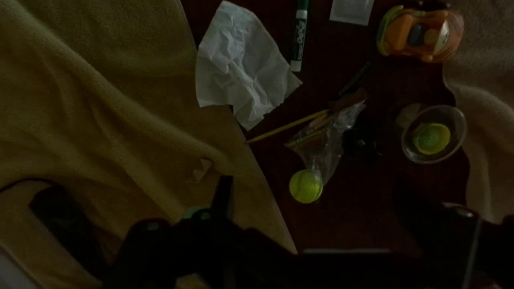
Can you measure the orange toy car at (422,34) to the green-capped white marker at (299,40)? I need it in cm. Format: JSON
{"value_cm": 17.8}
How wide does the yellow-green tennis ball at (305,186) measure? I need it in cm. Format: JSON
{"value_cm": 6.1}
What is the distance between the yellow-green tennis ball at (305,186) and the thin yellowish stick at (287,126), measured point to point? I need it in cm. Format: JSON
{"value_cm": 11.6}
